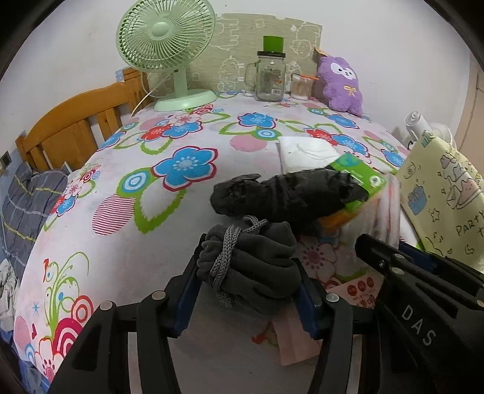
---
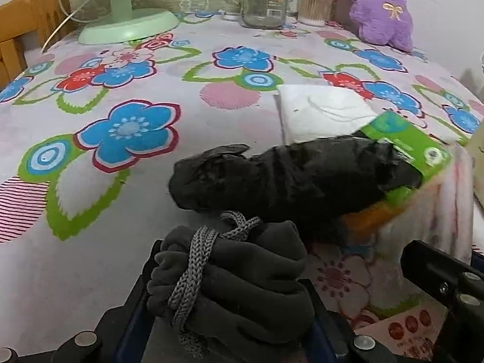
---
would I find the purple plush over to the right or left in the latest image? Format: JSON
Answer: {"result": "right"}
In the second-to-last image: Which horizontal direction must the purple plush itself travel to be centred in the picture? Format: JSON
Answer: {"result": "left"}
